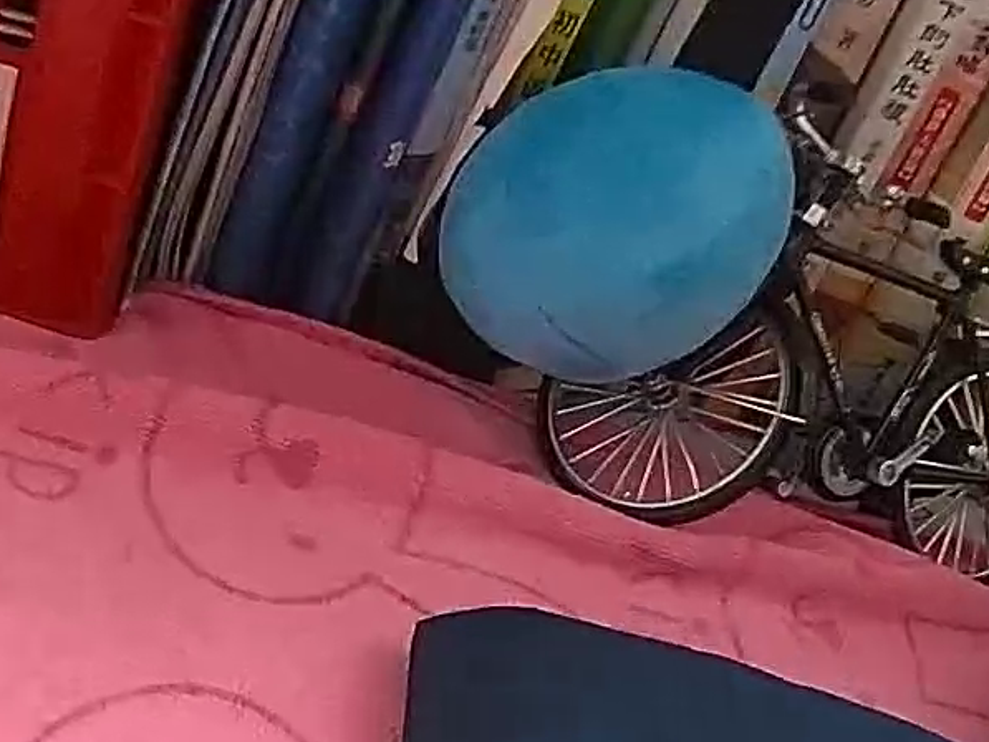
Would a 4 cm slot accommodate the blue plush ball at (617, 216) widthwise? True or false?
=> False.
Where along the depth axis is the blue plush ball at (617, 216), counting from the camera (cm)? Roughly is fine.
=> 24 cm.
Report the depth value at the model bicycle at (958, 441). Report lengths in cm. Roughly is fine.
=> 32 cm.
Measure the straight-line distance from the model bicycle at (958, 441) to the blue plush ball at (617, 216). Report lengths in cm. Roughly is fine.
=> 14 cm.
